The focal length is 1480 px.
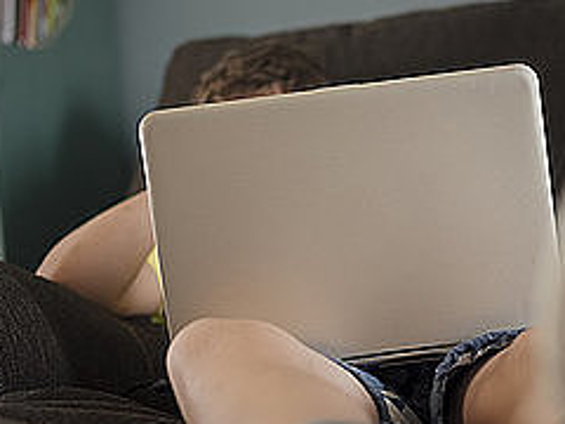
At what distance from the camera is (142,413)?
130 centimetres

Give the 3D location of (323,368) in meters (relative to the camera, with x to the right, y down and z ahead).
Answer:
(0.03, 0.11, 1.08)

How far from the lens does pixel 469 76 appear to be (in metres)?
1.19

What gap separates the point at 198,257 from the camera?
48.6 inches

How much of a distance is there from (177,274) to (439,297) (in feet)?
0.72

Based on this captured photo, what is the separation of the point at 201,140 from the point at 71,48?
1.35 meters

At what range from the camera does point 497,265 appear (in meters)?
1.19

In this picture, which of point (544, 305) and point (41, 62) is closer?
point (544, 305)

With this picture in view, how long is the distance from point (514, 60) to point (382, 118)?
77 cm

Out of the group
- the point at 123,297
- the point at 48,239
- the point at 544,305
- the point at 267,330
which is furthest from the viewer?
the point at 48,239

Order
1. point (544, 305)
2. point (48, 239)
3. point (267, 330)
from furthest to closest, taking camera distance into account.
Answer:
point (48, 239)
point (267, 330)
point (544, 305)

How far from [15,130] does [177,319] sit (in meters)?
1.15

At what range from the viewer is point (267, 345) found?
1063mm

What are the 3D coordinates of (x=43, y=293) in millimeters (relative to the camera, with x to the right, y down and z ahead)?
(-240, 82, 1518)

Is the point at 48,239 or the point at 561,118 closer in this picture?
the point at 561,118

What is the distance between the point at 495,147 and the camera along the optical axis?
3.88 ft

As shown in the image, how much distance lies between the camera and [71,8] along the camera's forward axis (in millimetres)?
2567

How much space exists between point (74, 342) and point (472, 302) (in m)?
0.47

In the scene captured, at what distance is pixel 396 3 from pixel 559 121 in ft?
2.23

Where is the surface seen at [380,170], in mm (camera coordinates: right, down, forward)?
(78, -33, 1193)

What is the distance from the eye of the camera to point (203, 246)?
1.23 meters

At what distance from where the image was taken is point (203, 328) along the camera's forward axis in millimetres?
1109

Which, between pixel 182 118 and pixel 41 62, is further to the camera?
pixel 41 62
